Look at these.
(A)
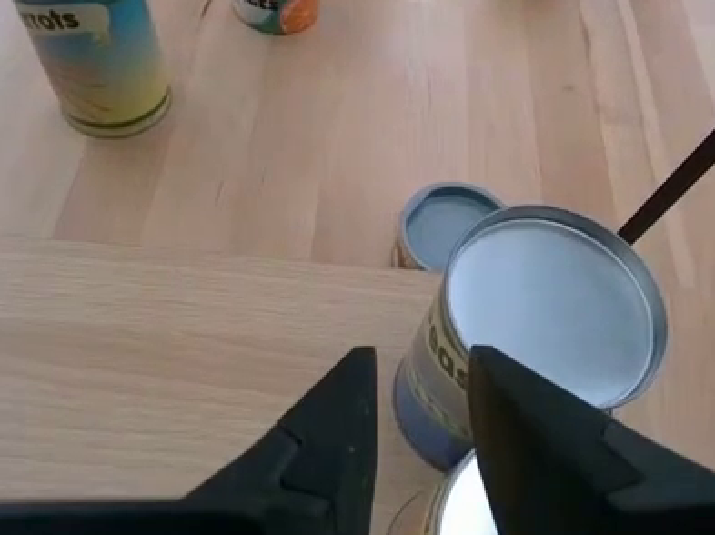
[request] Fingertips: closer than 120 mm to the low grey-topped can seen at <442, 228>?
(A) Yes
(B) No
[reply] (B)
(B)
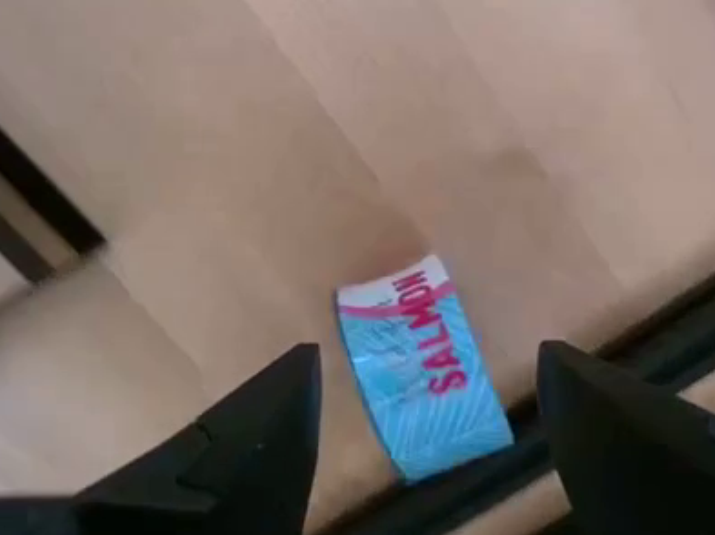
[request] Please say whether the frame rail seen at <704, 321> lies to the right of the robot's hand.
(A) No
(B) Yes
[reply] (B)
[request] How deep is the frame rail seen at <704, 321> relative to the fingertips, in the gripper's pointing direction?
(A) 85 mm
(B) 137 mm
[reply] (A)
